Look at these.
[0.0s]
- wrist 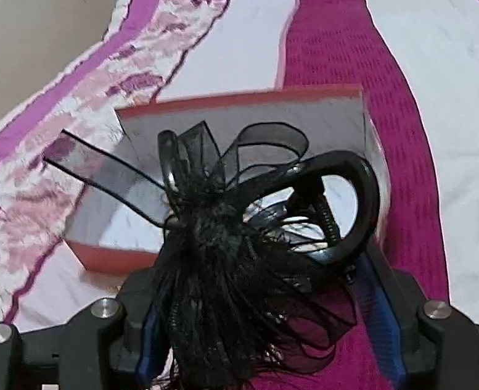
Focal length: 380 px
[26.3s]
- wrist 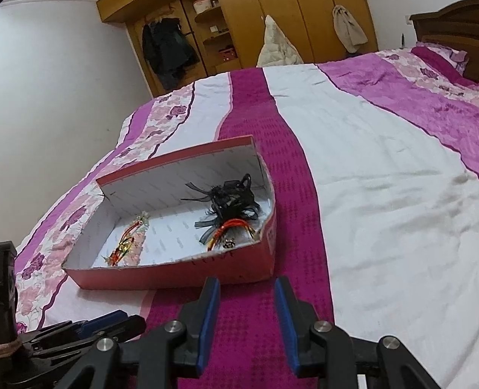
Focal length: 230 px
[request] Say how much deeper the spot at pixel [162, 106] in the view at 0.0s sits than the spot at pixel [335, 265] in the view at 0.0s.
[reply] 0.288 m
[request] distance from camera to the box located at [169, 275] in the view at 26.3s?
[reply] 0.202 m
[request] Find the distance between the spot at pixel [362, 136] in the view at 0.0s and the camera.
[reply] 0.359 m
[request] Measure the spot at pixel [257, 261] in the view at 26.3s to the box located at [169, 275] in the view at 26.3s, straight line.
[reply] 0.084 m
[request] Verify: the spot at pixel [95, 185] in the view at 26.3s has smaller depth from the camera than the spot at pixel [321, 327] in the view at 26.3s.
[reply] nope
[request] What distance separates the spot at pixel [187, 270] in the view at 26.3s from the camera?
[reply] 0.196 m
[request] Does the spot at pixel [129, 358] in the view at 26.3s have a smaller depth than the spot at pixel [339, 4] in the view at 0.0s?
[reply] yep
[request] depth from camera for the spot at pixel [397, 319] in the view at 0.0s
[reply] 0.073 m
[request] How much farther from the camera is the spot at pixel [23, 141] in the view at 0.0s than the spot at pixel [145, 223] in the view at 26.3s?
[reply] 0.292 m
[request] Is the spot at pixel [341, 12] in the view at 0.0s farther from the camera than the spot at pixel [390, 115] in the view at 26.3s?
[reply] yep
